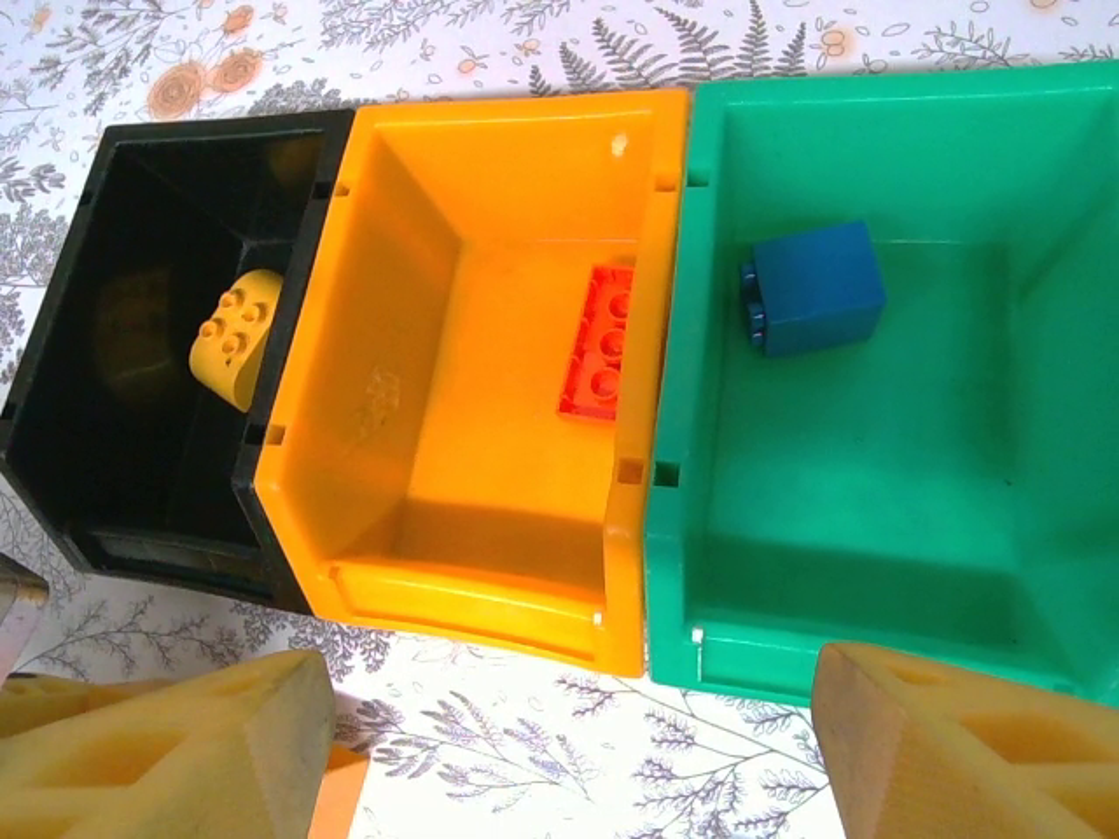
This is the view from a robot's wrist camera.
Which side border of the image, left or right, has more space between it and the blue cube at <813, 292>?

Left

Suppose a drawer is sized exactly for the blue cube at <813, 292>. Could the yellow-orange bin at <441, 506> go in it?

No

